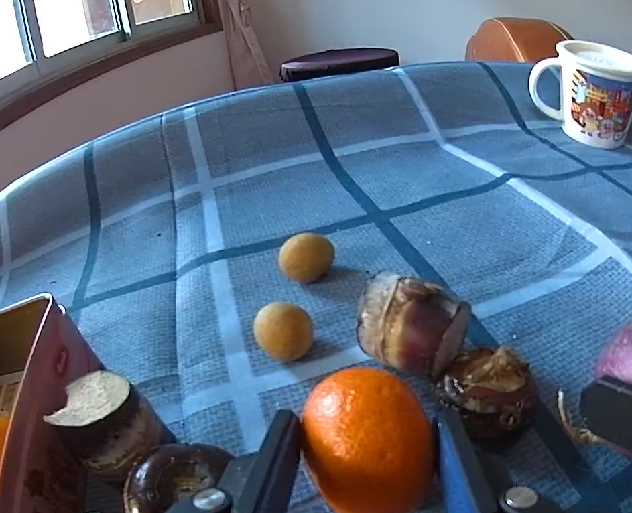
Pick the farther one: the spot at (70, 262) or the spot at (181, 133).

The spot at (181, 133)

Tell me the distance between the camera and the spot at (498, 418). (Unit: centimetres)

11.6 centimetres

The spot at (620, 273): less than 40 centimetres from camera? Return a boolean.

True

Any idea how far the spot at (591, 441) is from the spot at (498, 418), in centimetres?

4.5 centimetres

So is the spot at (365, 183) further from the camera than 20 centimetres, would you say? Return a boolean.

True

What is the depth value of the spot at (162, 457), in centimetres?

11.5 centimetres

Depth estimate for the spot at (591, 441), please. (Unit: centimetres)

11.5 centimetres

